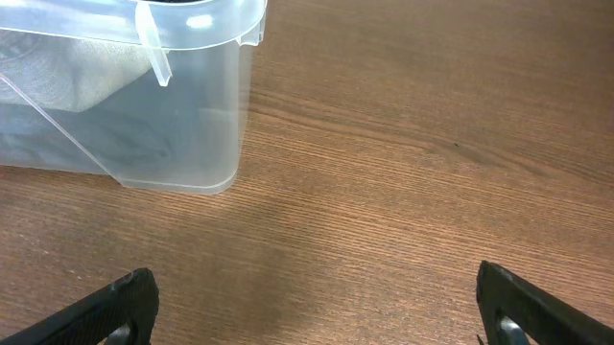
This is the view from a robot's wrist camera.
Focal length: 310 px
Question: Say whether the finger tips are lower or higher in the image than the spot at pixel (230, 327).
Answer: higher

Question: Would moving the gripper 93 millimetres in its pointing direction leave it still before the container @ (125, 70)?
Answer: no

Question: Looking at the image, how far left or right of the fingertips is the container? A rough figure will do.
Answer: left by 65 millimetres

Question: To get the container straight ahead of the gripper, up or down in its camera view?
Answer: up

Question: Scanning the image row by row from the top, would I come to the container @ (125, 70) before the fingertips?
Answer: yes

